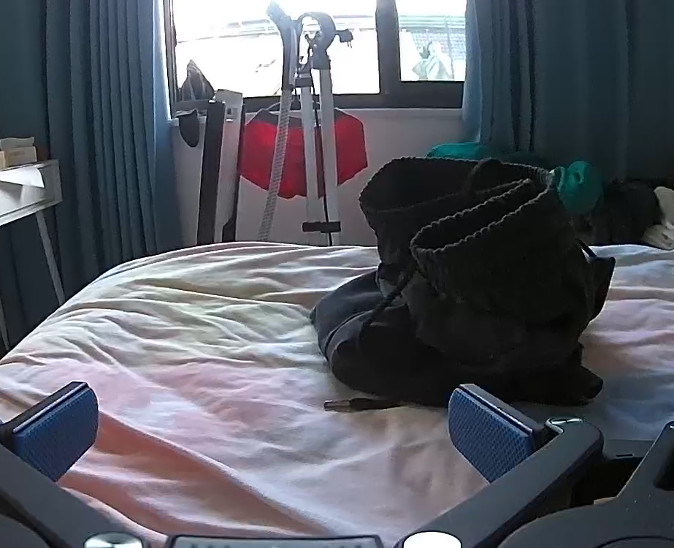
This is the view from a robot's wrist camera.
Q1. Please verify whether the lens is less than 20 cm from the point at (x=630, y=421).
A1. no

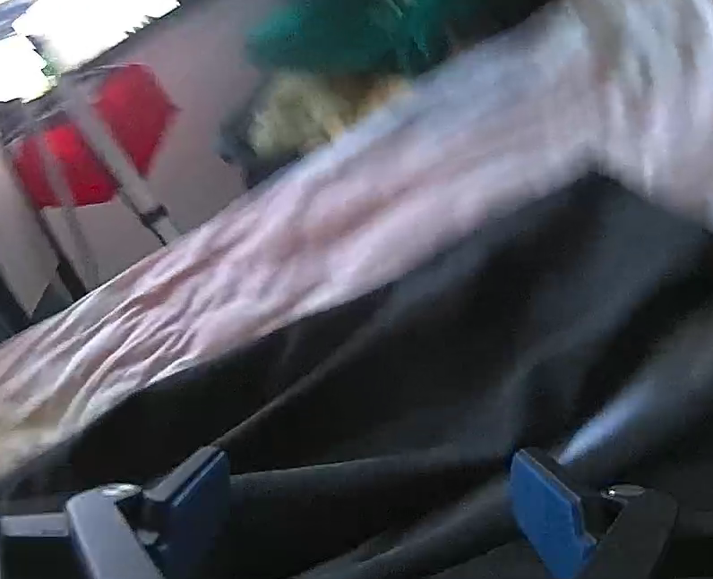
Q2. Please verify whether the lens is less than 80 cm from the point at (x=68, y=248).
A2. no

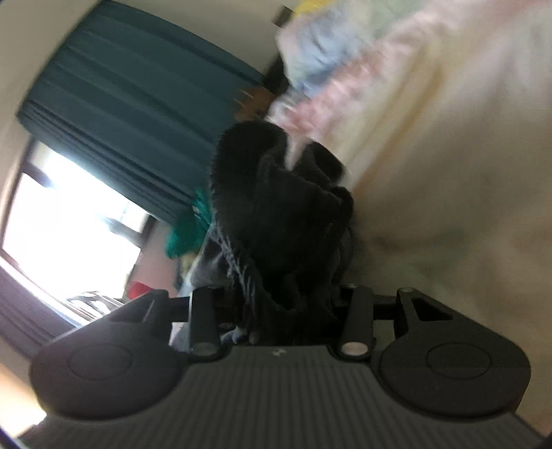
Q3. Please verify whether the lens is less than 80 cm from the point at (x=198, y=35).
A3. no

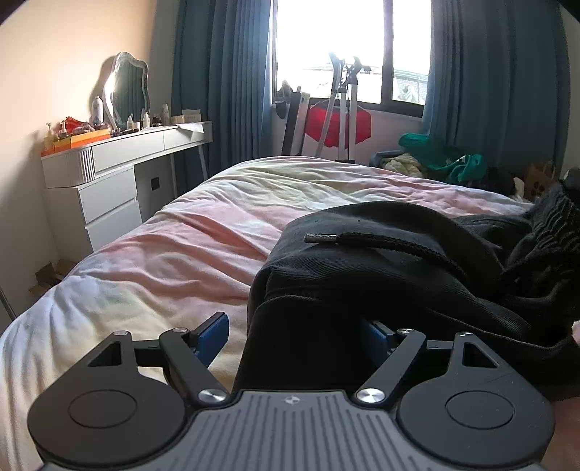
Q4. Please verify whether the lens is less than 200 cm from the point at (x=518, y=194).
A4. yes

